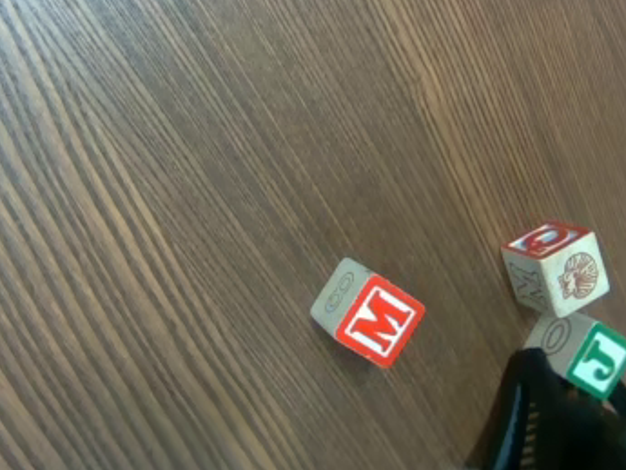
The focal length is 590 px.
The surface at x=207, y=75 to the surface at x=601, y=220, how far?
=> 20.6 cm.
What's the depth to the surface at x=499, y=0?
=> 26.4 cm.
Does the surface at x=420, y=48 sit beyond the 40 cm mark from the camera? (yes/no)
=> No.
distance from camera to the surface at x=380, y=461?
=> 28.7 cm.
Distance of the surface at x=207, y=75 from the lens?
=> 23.0 cm.
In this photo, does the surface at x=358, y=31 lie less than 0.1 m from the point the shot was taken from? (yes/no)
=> No.
